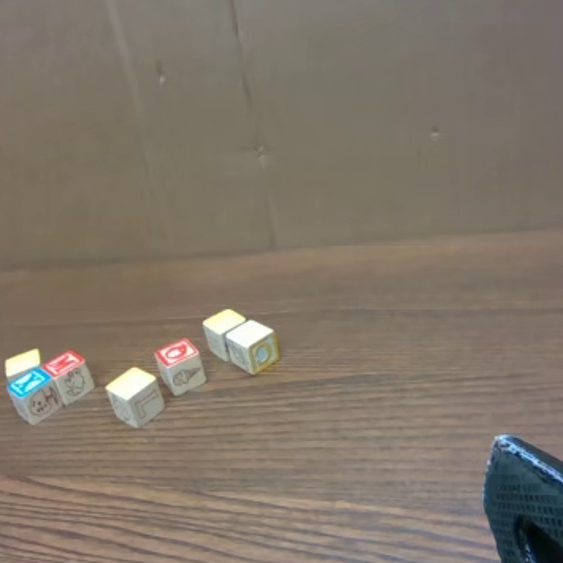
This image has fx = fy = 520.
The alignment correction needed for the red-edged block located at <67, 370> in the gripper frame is 14 cm to the left and 18 cm down.
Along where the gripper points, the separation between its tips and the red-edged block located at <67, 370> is 29 cm.
